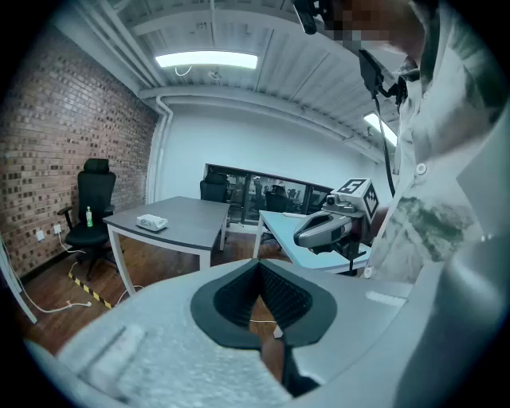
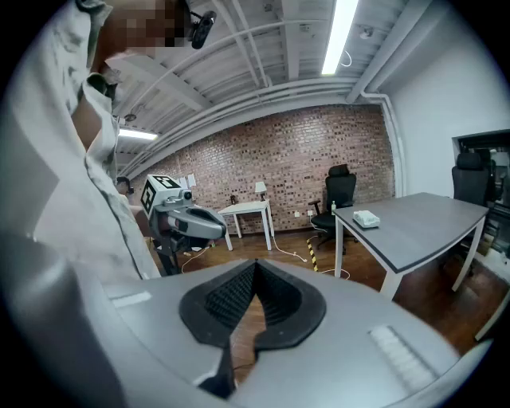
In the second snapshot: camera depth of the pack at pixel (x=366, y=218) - 0.5 m
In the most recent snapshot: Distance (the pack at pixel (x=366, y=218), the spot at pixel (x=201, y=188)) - 2.8 m
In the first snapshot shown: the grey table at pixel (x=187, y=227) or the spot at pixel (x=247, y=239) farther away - the spot at pixel (x=247, y=239)
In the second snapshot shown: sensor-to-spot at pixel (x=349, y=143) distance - 1.7 m
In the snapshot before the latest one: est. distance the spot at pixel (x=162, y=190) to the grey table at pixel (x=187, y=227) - 2.1 m
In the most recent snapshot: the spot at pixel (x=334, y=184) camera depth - 1.6 m
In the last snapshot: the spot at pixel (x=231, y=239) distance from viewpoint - 2.5 m
